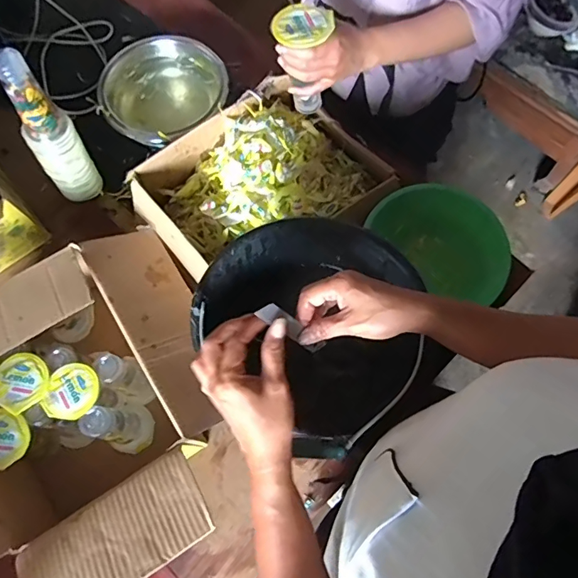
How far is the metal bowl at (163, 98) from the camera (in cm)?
84.6
